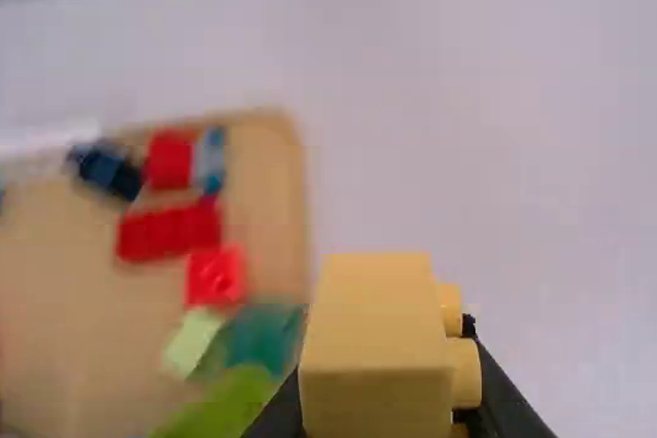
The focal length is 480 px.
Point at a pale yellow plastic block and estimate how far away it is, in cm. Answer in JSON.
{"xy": [374, 367], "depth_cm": 5.9}
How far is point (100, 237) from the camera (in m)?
0.33
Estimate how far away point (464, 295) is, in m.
0.29
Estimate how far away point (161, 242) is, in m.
0.30
